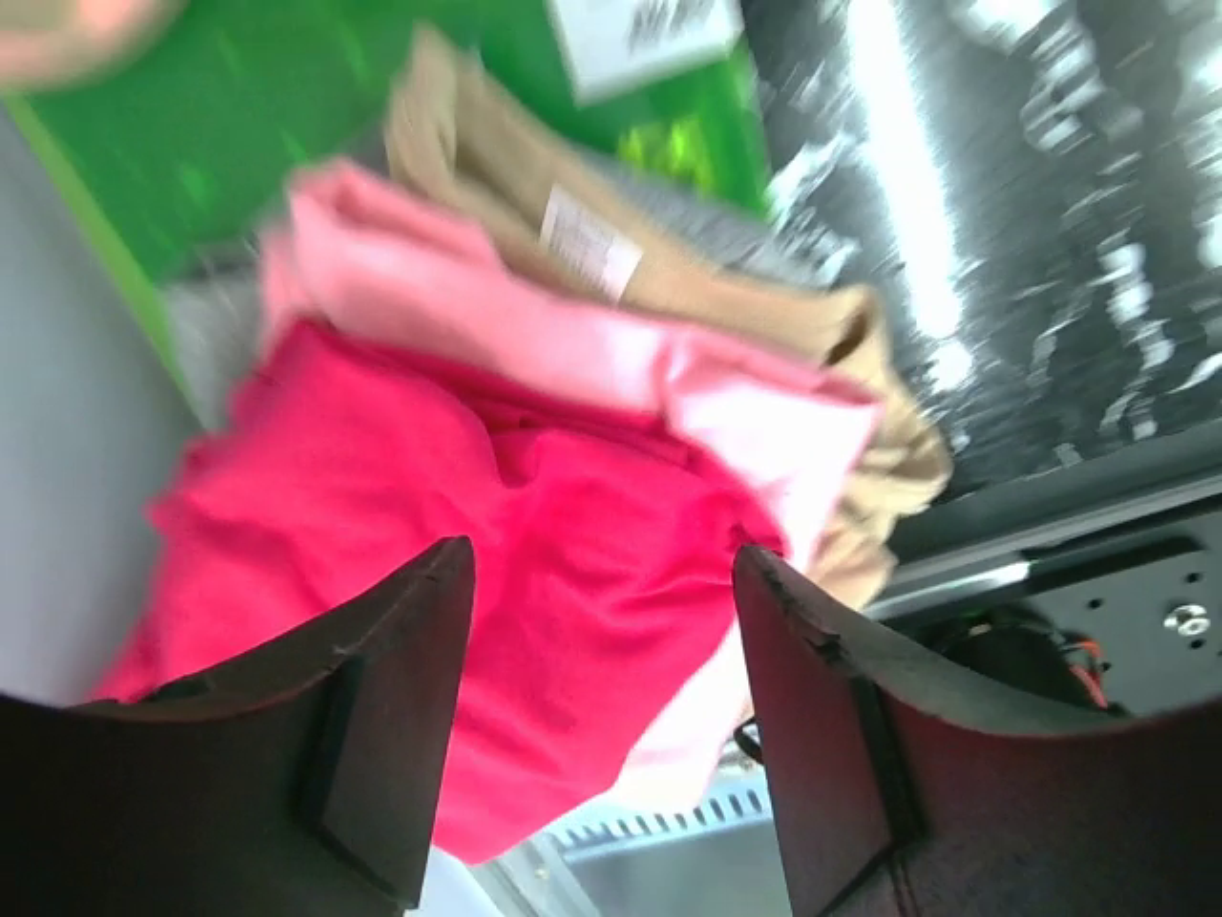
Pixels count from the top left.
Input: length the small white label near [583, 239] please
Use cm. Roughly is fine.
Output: Approximately 3 cm.
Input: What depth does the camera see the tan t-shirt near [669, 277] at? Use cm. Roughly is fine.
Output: Approximately 22 cm.
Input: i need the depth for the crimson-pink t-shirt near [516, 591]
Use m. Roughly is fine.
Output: Approximately 0.24 m.
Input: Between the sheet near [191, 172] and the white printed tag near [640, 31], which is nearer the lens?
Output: The white printed tag.
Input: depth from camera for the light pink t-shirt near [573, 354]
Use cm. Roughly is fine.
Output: Approximately 22 cm.
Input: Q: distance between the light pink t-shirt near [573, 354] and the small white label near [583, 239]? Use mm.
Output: Approximately 33 mm.
